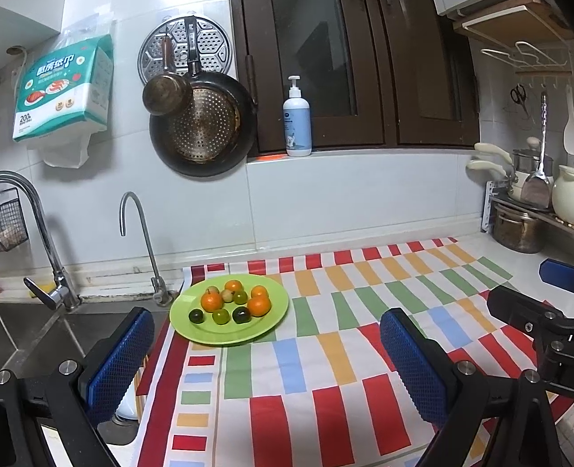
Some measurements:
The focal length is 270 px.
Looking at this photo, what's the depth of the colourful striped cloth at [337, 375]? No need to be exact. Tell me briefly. It's about 33 cm away.
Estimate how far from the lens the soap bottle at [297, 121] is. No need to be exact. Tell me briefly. Around 57 cm.
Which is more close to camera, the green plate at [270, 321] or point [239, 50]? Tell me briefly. It's the green plate at [270, 321].
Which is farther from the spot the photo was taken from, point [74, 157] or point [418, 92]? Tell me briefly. Point [418, 92], by depth.
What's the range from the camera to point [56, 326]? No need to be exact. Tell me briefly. Its depth is about 44 cm.
